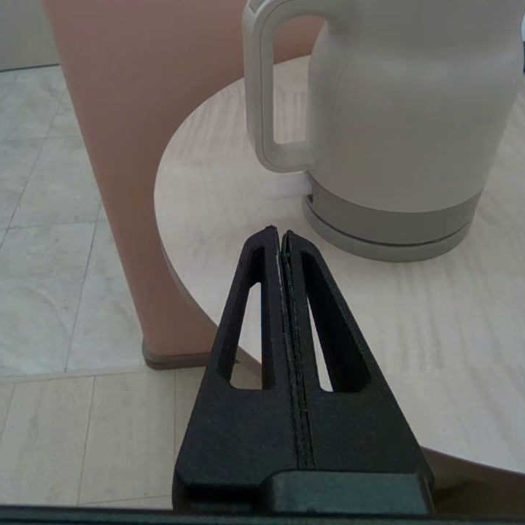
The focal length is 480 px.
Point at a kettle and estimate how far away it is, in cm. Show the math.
Position in the image: (404, 124)
Endpoints: (247, 131), (503, 131)
Apparent span = 503 - 247 = 256 px
Physical span: about 16.7 cm
Depth = focal length * physical span / apparent span = 480 * 16.7 / 256 = 31.3 cm
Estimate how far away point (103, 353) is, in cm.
118.1
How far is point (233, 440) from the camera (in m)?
0.076
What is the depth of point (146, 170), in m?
0.780
